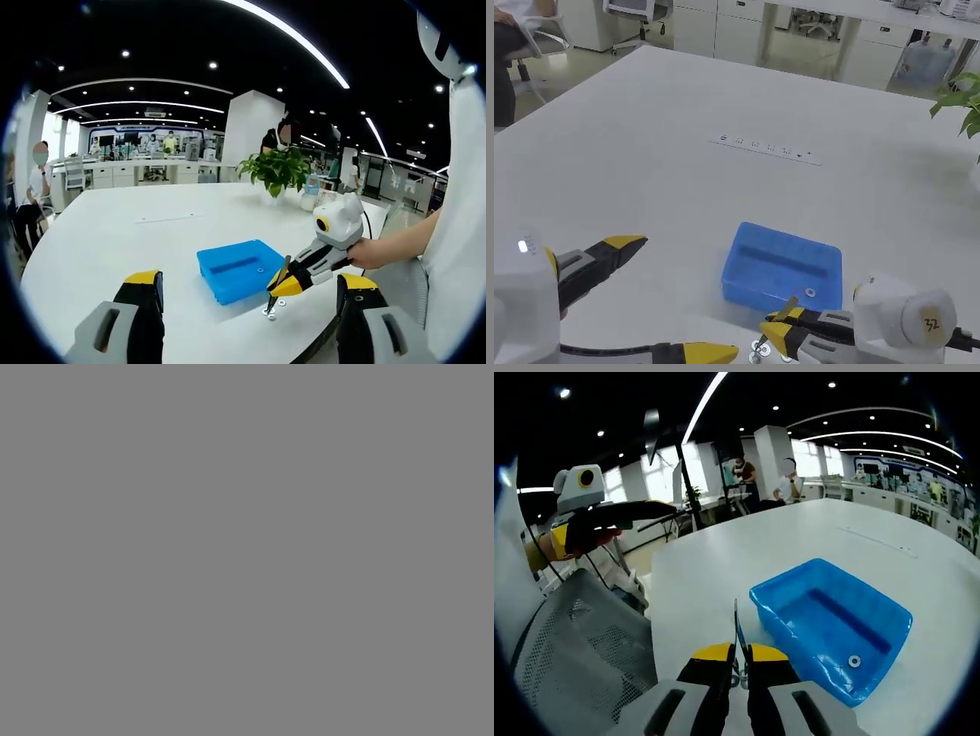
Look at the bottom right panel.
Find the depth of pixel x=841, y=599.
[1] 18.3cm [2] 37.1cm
1
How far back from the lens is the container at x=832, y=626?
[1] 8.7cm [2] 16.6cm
2
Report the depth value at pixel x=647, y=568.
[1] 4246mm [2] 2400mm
2
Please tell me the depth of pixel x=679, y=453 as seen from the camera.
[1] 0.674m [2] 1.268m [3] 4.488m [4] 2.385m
1
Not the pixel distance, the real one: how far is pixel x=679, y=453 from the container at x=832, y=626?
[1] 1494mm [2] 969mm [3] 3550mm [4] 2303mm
2
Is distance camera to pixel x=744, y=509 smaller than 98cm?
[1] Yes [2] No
2
